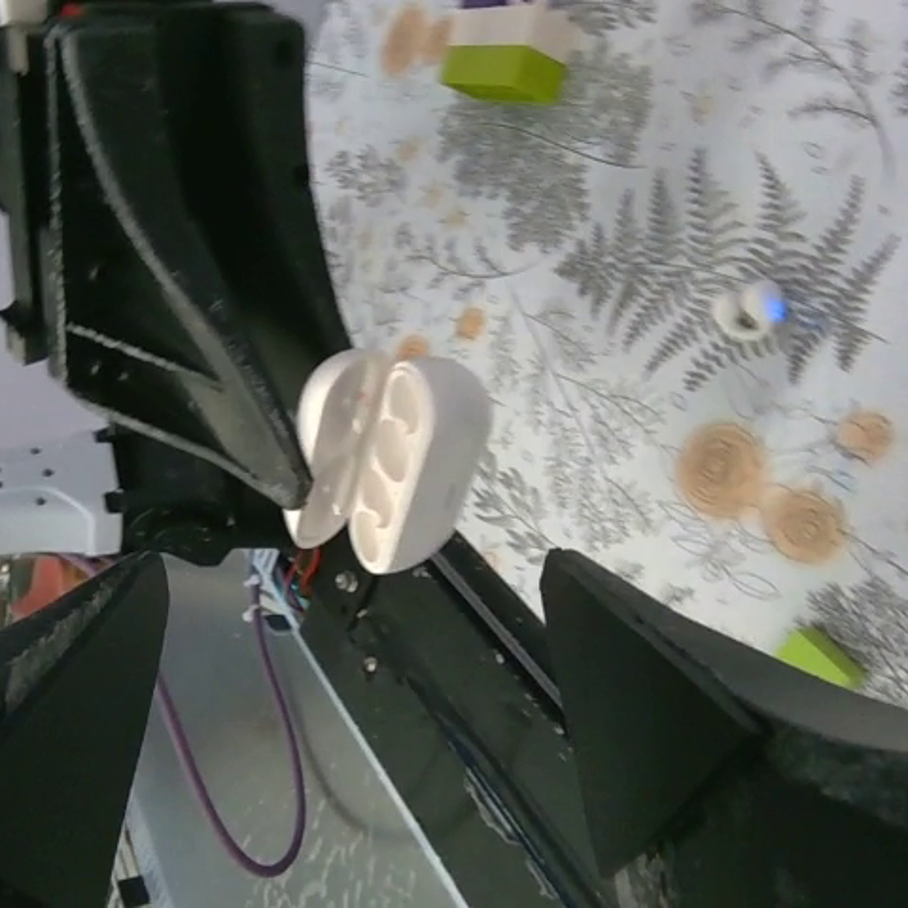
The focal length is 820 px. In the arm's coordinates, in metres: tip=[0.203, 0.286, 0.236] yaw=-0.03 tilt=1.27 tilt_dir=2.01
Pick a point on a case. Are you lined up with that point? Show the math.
Case: at (392, 464)
Spot straight below the gripper: (906, 569)
Error right in the image ≈ -0.041 m
Error up in the image ≈ 0.026 m
Image right, in the arm's axes = (cos(yaw), sin(yaw)) = (cos(-0.03), sin(-0.03)) = (1.000, -0.030)
Image up, in the arm's axes = (-sin(yaw), cos(yaw)) = (0.030, 1.000)
Move = error right × image right + error up × image up = -0.041 × (1.000, -0.030) + 0.026 × (0.030, 1.000) = (-0.040, 0.027) m
Target = tip + move = (0.203, 0.286) + (-0.040, 0.027) = (0.163, 0.313) m
Distance to move = √((-0.040)² + 0.027²) = 0.048 m
Lined up (within 0.02 m)? 0.048 ≥ 0.02, so no
